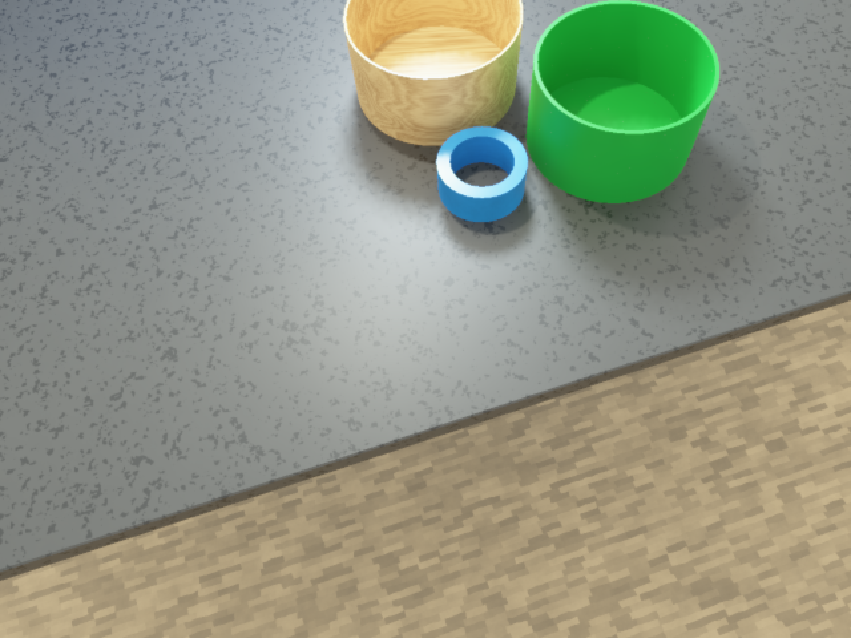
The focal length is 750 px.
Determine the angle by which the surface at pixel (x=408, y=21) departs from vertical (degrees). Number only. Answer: 2
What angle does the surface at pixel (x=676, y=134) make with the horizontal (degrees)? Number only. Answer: 90
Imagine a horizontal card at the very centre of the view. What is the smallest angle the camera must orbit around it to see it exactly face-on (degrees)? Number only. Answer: 28
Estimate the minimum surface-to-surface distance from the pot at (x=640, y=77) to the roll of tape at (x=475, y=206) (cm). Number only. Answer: 2.1
